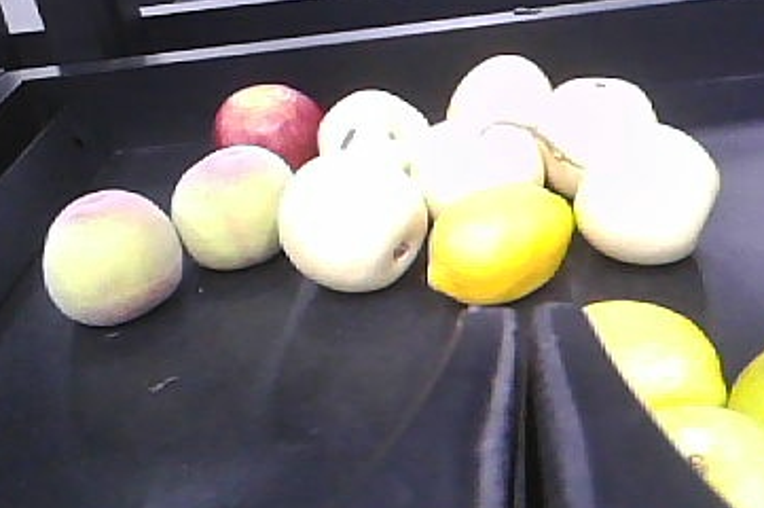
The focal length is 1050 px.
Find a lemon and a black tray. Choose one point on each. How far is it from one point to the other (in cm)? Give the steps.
Lemon: at (500, 240), depth ≈ 57.1 cm
Black tray: at (225, 454), depth ≈ 51.6 cm
Difference across the image ≈ 16.6 cm
Depth difference = 57.1 − 51.6 = 5.5 cm
Distance = √(difference across the image² + depth difference²) = √(16.6² + 5.5²) = 17.5 cm
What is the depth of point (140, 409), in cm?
55.3
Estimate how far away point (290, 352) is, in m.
0.584
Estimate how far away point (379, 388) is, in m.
0.547
